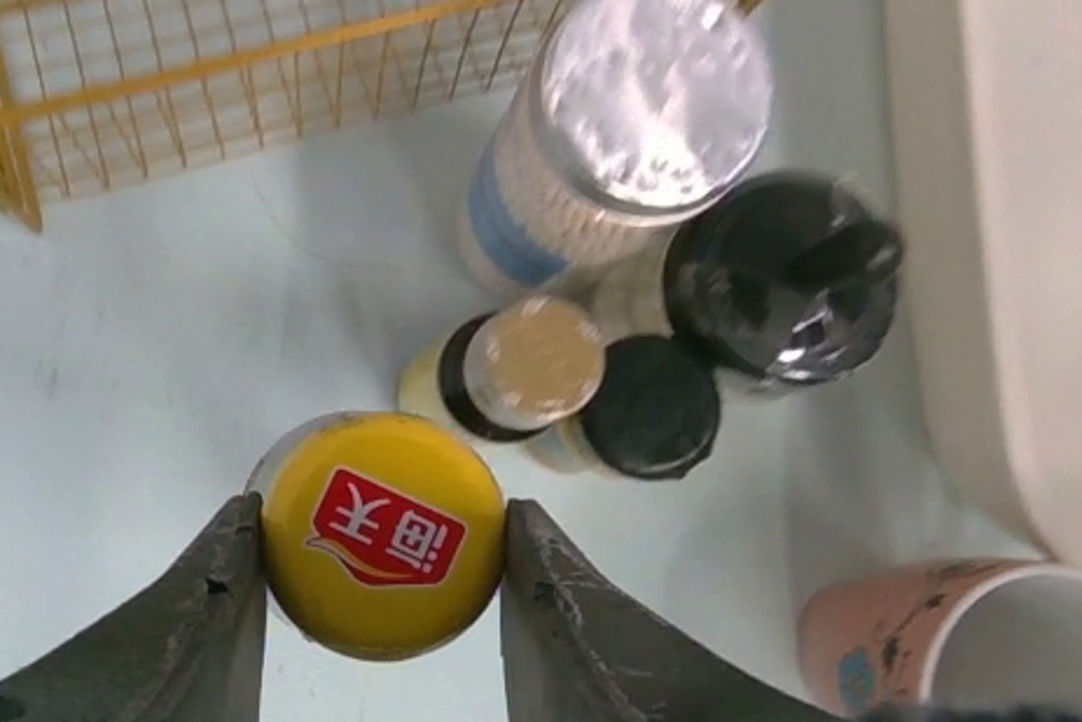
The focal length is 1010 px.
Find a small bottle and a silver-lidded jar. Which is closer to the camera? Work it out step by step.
Small bottle: at (641, 433), depth ≈ 27.6 cm
Silver-lidded jar: at (634, 125), depth ≈ 23.7 cm
Comparison: 23.7 < 27.6
Closer: silver-lidded jar
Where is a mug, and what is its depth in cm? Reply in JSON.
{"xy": [1080, 643], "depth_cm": 31.2}
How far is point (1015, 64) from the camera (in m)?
0.41
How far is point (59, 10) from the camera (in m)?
0.37
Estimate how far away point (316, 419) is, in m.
0.34
